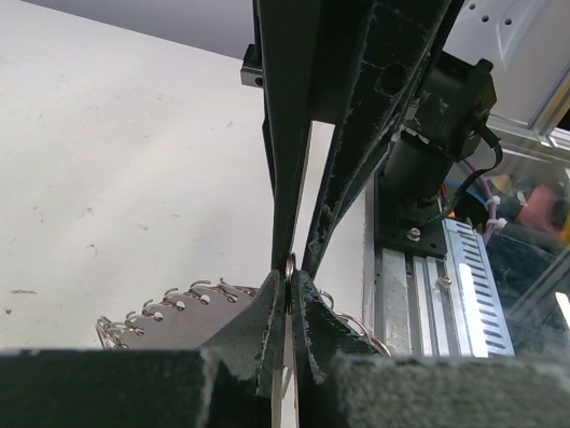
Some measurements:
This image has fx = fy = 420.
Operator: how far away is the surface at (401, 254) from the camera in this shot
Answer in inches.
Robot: About 15.5 in.
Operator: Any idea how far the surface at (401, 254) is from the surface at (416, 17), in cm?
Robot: My estimate is 29.9 cm.
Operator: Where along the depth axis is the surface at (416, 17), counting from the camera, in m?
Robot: Depth: 0.119 m.
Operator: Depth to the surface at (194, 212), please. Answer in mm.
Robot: Estimated at 374 mm.
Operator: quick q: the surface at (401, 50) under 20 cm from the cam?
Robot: Yes
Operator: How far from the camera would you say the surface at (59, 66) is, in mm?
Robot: Close to 524 mm.
